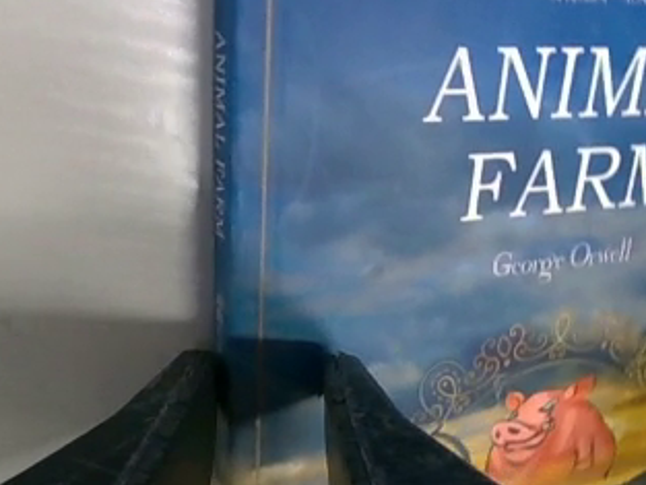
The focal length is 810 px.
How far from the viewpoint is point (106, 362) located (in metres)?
0.141

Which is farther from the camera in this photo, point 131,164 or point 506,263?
point 506,263

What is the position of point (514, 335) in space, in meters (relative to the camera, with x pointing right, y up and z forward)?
(0.039, -0.019, 0.164)

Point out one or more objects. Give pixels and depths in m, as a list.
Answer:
- Animal Farm book [564,147]: 0.152 m

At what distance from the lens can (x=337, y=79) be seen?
5.03 inches

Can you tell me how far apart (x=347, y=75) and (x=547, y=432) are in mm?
97

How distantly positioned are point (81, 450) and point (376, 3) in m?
0.078

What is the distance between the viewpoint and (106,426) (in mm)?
104

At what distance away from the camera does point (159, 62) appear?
0.129 metres

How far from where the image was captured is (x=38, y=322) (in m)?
0.133

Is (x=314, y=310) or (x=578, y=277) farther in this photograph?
(x=578, y=277)

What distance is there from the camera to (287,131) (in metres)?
0.128

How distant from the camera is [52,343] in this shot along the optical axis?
136 mm

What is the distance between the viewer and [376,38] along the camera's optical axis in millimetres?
128

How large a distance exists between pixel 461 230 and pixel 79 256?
0.221 feet

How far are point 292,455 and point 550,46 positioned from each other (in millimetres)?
87

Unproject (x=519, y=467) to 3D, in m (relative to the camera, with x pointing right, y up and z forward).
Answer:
(0.044, -0.050, 0.180)
